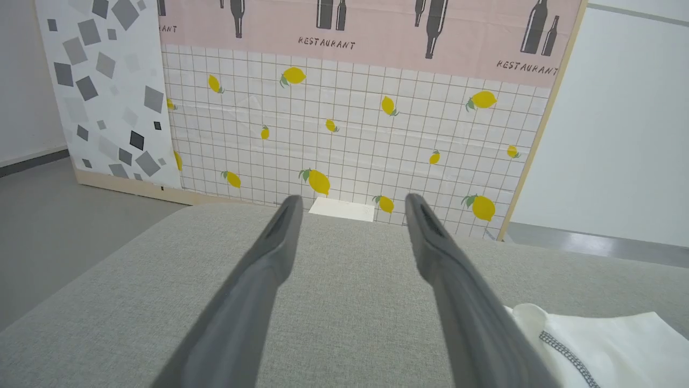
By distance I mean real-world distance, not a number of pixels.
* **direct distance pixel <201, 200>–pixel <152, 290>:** 914 mm
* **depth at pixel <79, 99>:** 1011 mm
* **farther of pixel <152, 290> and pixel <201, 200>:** pixel <201, 200>
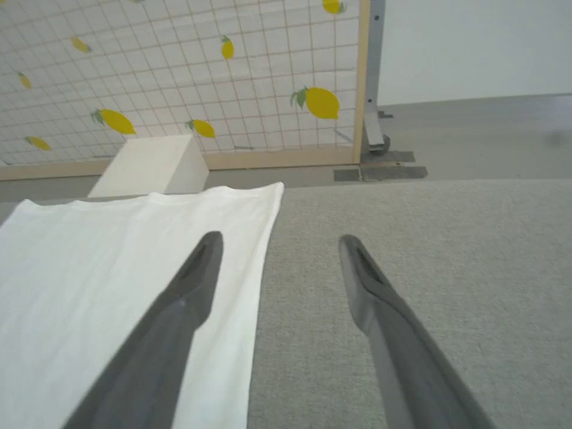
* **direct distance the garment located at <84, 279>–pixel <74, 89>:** 751 mm
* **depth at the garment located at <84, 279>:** 274 mm
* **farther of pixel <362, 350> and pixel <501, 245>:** pixel <501, 245>
